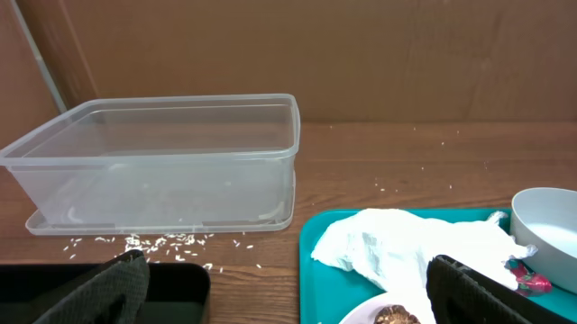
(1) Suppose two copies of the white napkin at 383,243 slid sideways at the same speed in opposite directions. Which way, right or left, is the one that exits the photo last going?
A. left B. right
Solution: A
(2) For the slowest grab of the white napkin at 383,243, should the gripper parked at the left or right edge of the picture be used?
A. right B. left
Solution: B
